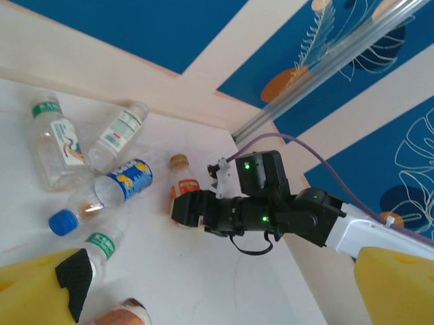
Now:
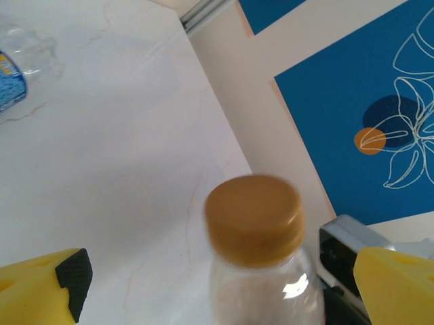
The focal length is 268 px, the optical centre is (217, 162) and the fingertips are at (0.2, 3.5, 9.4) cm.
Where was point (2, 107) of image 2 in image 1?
[141, 189]
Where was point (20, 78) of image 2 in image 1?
[151, 176]
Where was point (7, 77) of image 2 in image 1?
[146, 175]
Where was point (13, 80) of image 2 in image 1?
[148, 176]
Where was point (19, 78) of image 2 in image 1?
[150, 176]
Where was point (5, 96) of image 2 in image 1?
[144, 184]
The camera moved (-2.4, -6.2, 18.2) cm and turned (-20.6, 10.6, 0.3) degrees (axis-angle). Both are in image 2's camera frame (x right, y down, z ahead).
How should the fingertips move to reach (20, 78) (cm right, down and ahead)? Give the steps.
Match in image 1: (151, 176)
Lens distortion: too large to triangulate
Depth by eye ≈ 23.2 cm
Right of the camera ≈ -17.4 cm
Down from the camera ≈ -7.3 cm
From the fingertips = (right, down, depth) − fingertips = (-17.4, -7.3, 23.2) − (0.2, 3.5, 9.4) = (-17.6, -10.8, 13.8) cm
If I closed now, would that point be between the fingertips? no
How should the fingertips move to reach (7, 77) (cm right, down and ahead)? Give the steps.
Match in image 1: (146, 175)
Lens distortion: small
With the camera's turn undone = (146, 175) rotated by (20.6, -10.6, -0.3) degrees = (84, 73)
Disparity in x = 84 − 7 = 77 px
Pixels from centre = 84 − 217 = -133 px
Depth = (focal length × move right − pixels from centre × move ahead) ÷ disparity = (268 × (-2.4) − (-133) × 18.2) ÷ 77 = (-643.2 − (-2420.6)) ÷ 77 = 1777.4 ÷ 77 = 23.1 cm
Right of the camera ≈ -18.3 cm
Down from the camera ≈ -7.4 cm
From the fingertips = (right, down, depth) − fingertips = (-18.3, -7.4, 23.1) − (0.2, 3.5, 9.4) = (-18.5, -10.9, 13.7) cm
If I closed now, would that point be between the fingertips? no
